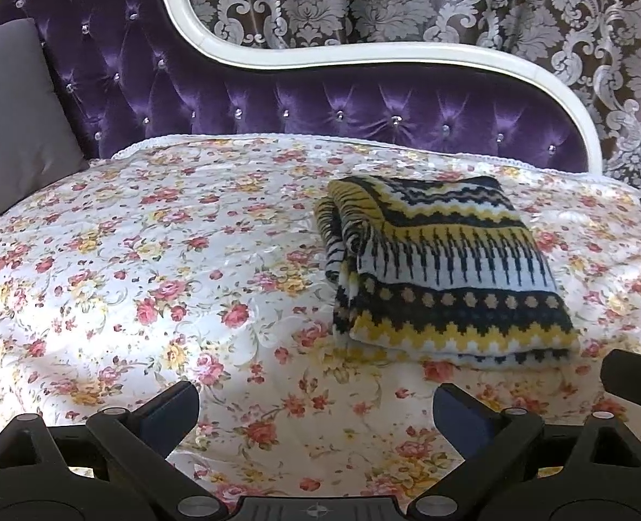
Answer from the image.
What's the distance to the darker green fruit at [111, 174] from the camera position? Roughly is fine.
I can't answer that: there isn't a darker green fruit in the photo.

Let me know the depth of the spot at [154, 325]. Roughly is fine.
Roughly 32 cm.

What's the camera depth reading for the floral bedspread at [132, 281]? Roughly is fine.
That's 35 cm.

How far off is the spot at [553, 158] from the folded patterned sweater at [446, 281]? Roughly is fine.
Around 48 cm, point to point.

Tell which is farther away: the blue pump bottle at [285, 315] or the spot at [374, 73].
There isn't a blue pump bottle in this view.

